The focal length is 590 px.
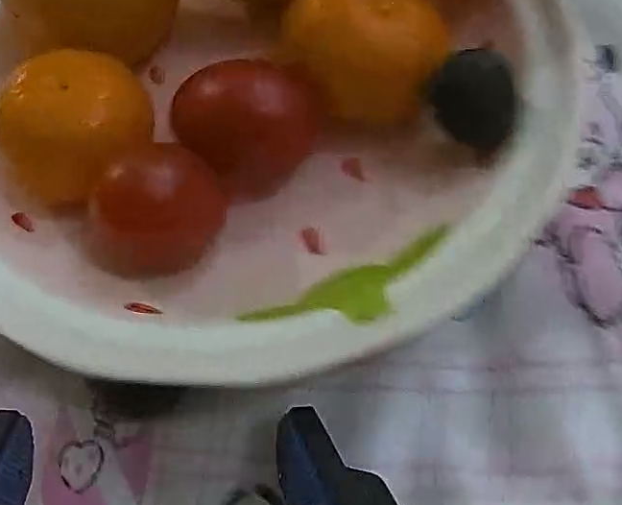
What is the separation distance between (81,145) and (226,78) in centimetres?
3.9

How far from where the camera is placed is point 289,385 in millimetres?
132

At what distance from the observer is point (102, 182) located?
130 mm

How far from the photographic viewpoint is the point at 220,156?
14.0 cm

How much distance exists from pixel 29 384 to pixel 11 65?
107 millimetres

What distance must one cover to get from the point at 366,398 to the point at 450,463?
2.4cm

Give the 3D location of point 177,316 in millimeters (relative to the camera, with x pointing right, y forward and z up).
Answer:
(-29, 128, -14)

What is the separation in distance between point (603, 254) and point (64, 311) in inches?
5.01

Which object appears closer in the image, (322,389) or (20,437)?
(20,437)

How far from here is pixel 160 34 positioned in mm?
164

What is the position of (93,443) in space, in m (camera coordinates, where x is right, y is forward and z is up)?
(-0.051, 0.132, -0.047)

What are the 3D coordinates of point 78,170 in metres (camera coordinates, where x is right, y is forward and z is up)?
(-0.056, 0.136, 0.021)

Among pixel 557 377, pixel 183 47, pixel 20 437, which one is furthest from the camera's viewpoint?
pixel 183 47

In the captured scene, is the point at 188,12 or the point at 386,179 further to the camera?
the point at 188,12

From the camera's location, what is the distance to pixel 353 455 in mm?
125

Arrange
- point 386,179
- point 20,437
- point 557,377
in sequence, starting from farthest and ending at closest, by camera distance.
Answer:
point 386,179
point 557,377
point 20,437

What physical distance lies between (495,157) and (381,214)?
32mm

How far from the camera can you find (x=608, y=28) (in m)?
0.155

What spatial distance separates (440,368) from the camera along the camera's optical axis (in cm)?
13.0

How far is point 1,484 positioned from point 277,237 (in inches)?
3.45

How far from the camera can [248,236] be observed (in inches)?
5.89

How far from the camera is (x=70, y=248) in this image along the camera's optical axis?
5.70 inches
